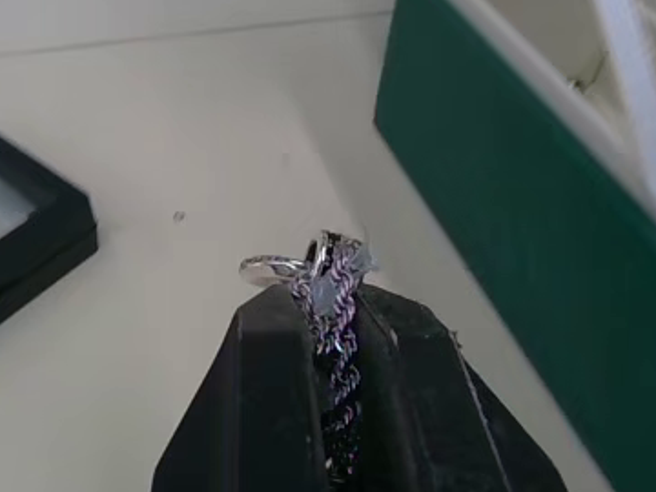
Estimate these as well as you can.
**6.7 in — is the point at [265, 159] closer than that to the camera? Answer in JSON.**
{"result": false}

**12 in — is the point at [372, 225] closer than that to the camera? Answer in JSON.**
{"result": true}

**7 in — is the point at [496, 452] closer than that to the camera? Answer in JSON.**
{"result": true}

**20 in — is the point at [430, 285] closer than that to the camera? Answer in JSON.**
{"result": true}

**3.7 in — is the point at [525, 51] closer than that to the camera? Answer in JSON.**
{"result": false}

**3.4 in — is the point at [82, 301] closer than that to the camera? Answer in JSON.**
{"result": false}

